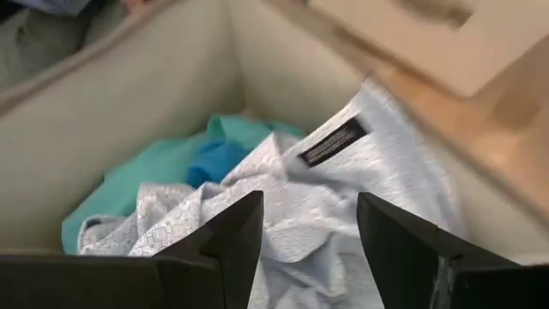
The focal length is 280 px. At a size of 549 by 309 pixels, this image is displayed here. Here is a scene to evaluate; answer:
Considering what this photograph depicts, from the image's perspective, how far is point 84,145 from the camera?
0.710ft

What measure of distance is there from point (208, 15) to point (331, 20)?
0.282m

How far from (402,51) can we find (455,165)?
302 millimetres

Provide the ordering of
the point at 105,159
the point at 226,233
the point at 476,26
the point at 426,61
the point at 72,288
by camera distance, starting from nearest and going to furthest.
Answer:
the point at 72,288, the point at 226,233, the point at 105,159, the point at 476,26, the point at 426,61

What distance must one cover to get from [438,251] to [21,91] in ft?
0.752

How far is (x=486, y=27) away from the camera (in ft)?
1.043

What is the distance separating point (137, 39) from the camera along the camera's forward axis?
20.3 centimetres

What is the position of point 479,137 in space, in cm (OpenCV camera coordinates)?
(27.2, -2.6, 37.0)

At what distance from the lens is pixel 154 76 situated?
0.769ft

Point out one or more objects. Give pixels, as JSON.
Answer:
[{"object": "pale blue patterned garment", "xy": [344, 197]}]

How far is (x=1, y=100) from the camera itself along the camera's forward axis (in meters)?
0.165

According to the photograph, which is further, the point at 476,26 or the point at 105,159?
the point at 476,26

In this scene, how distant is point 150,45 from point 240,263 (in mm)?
202

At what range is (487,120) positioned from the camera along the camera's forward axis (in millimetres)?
379

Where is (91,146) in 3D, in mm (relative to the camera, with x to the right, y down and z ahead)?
(-150, -9, 222)

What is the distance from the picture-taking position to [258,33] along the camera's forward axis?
24.4cm

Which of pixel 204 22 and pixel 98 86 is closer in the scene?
pixel 98 86

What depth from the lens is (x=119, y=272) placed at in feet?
0.115
